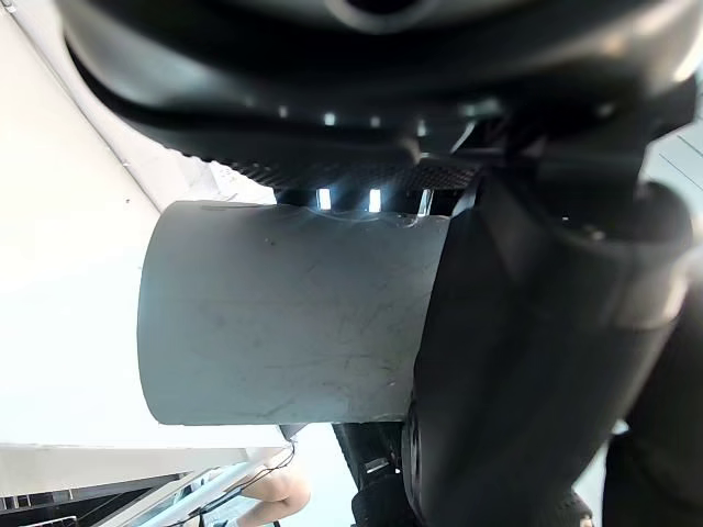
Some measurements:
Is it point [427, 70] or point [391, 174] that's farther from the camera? Point [391, 174]
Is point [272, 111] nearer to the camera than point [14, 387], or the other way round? Point [272, 111]
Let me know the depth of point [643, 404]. About 6.5 cm
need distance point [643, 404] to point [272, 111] About 8.7 cm
